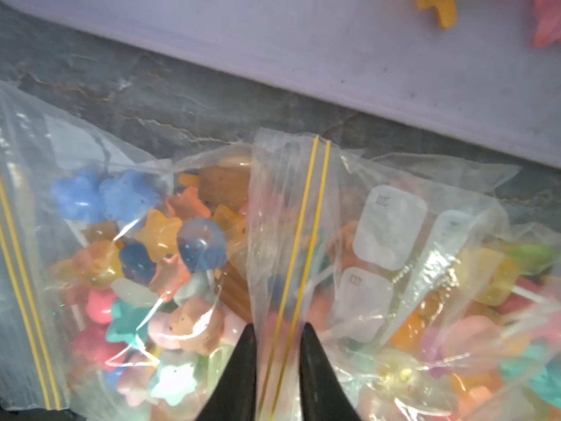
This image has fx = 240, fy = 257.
Prompt: If I'm looking through this camera, how far away is the spot at column 472, row 117? A rough figure will do. Spell it out.
Response: Nine centimetres.

Prompt: What's the camera depth reading for the spot at column 122, row 361? A rough figure will do. Spell it out.
Response: Eleven centimetres.

Prompt: Estimate the camera's range to the spot at column 168, row 378. A rough figure will do. Spell it out.
Response: Eleven centimetres.

Prompt: camera to the spot at column 401, row 264 distance pls
A rough figure will do. Spell it out.
Response: Nine centimetres.

Prompt: Work out how far the spot at column 99, row 110 is from the camera's viewpoint. A rough figure will do. Spell it out.
Response: Ten centimetres.

Prompt: Estimate depth: the spot at column 119, row 15. A rough figure will do. Spell it out.
Response: Nine centimetres.

Prompt: How far back from the lens is the spot at column 264, row 97? A rough figure will do. Spell it out.
Response: Ten centimetres.

